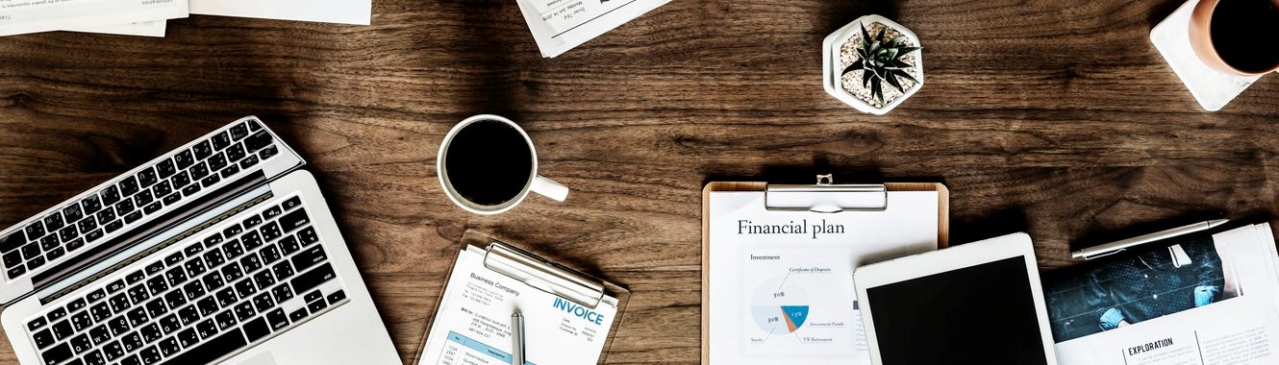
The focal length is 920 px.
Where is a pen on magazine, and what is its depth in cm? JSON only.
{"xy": [1143, 240], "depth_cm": 82.3}
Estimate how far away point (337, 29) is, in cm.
82.6
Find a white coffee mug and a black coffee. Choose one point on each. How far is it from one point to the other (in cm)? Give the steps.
White coffee mug: pixel (518, 198), depth ≈ 76.3 cm
Black coffee: pixel (489, 162), depth ≈ 77.0 cm
Difference in the image plane ≈ 3.9 cm
Depth difference = 77.0 - 76.3 = 0.7 cm
Straight-line distance = sqrt(difference in the image plane^2 + depth difference^2) = sqrt(3.9^2 + 0.7^2) = 4.0 cm
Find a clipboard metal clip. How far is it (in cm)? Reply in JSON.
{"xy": [543, 275], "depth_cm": 82.5}
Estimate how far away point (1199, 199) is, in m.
0.84
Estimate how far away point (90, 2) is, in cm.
81.6
